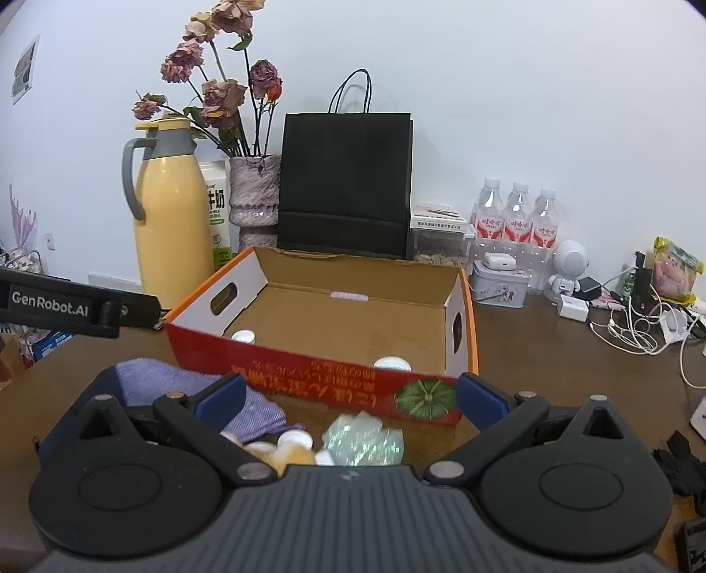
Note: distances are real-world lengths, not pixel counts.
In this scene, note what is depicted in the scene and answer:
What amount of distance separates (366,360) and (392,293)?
0.464 feet

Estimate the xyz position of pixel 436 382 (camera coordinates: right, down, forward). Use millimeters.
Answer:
(71, 74, 268)

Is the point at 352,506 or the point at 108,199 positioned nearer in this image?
the point at 352,506

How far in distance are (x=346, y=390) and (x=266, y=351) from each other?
0.270 ft

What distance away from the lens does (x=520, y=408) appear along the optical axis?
0.080m

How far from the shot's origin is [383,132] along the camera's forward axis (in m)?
0.525

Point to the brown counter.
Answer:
(552,353)

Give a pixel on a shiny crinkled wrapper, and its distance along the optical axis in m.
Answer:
(364,441), 0.217 m

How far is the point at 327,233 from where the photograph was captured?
2.048 feet

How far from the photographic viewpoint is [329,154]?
0.569 m

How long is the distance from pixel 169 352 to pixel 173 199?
0.227 m

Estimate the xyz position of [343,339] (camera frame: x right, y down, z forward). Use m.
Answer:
(-0.011, 0.056, 0.419)

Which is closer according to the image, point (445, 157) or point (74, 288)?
point (74, 288)

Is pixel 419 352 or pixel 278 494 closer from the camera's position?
pixel 278 494

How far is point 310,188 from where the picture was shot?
601 millimetres

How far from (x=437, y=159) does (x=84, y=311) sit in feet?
2.168

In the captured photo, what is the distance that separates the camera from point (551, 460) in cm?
5.2

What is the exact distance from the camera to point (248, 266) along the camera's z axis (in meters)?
0.491

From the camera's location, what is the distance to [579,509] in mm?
37
